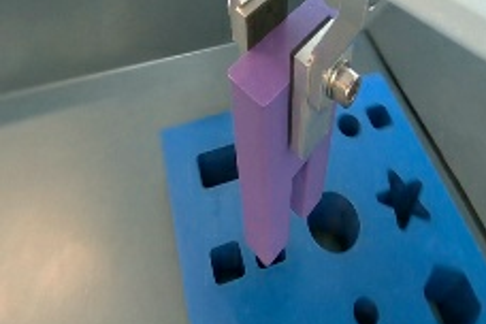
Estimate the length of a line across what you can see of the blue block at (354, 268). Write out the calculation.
Physical size ≈ 23.1 cm
Opposite edges: (188, 312), (473, 238)
Size in pixels = √((473 − 188)² + (312 − 238)²) = 294 px
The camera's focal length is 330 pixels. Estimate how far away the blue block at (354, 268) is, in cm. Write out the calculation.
Depth = focal length × physical size ÷ size in pixels = 330 × 23.1 ÷ 294 = 25.9 cm
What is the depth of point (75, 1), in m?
0.350
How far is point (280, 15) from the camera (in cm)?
13.6
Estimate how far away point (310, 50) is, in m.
0.117
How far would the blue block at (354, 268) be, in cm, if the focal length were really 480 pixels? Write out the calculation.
Depth = focal length × physical size ÷ size in pixels = 480 × 23.1 ÷ 294 = 37.7 cm
